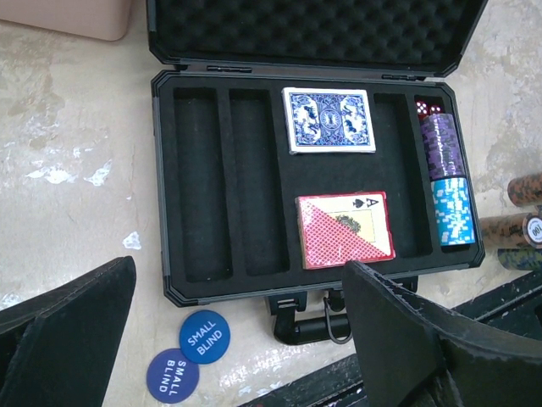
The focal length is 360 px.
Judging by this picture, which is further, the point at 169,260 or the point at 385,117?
the point at 385,117

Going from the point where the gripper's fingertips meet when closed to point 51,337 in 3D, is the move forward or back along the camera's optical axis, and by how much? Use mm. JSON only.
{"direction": "back", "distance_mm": 64}

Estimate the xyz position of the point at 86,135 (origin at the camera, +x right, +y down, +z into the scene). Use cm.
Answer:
(-17.8, -6.6, 34.3)

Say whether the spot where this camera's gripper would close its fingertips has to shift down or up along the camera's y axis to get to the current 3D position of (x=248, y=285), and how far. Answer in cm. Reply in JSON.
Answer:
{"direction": "down", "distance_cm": 4.5}

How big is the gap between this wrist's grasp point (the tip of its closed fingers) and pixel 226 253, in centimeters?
17.8

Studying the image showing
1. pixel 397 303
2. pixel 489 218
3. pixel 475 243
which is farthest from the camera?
pixel 489 218

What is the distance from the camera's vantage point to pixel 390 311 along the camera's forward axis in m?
0.097

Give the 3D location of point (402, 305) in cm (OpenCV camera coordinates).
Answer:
(3.4, 2.6, 9.5)

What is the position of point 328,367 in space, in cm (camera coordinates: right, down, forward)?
(5.9, 17.1, 37.8)

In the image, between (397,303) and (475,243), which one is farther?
(475,243)

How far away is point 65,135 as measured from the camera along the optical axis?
33.7 cm

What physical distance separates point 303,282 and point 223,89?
0.629 ft

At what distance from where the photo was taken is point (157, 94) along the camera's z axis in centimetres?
31.8

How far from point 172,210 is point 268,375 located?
18.9 centimetres

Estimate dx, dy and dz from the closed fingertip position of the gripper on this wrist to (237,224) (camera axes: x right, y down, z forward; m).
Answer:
(-0.016, -0.007, 0.172)

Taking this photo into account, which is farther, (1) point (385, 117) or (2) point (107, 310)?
(1) point (385, 117)

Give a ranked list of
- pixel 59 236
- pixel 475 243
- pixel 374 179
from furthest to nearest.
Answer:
pixel 475 243
pixel 374 179
pixel 59 236

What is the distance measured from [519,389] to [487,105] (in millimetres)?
548

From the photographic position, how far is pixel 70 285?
105 millimetres

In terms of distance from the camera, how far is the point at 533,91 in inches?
21.22

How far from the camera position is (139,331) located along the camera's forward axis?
0.327 m

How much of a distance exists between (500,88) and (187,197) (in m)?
0.470

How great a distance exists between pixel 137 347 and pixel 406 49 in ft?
1.350

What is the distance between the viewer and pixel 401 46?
40.0 centimetres

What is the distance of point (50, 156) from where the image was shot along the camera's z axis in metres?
0.330

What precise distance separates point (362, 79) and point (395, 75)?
0.137 feet

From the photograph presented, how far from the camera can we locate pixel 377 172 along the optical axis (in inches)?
14.54
